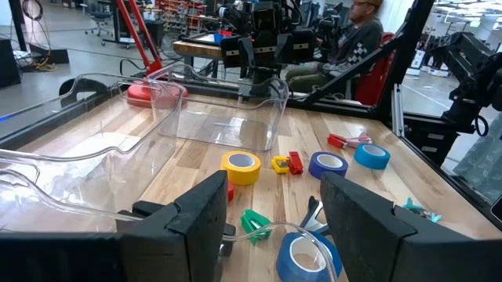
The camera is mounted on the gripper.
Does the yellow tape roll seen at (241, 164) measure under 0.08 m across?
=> yes
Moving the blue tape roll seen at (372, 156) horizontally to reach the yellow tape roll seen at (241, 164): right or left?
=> left
